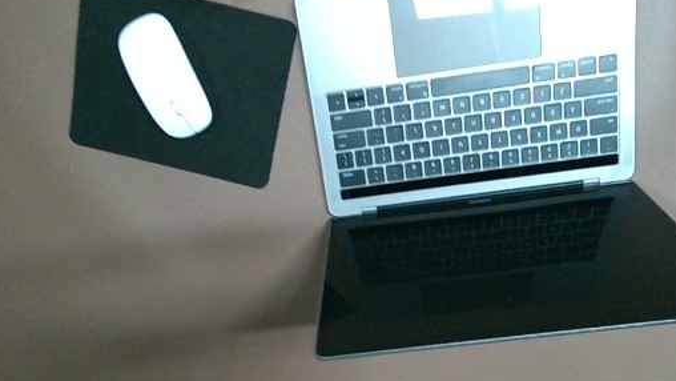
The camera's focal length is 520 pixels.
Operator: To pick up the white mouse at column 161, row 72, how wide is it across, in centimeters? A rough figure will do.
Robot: 6 centimeters
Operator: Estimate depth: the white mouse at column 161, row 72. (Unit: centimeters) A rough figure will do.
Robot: 48 centimeters
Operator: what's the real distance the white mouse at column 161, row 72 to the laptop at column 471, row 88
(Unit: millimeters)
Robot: 291 millimeters
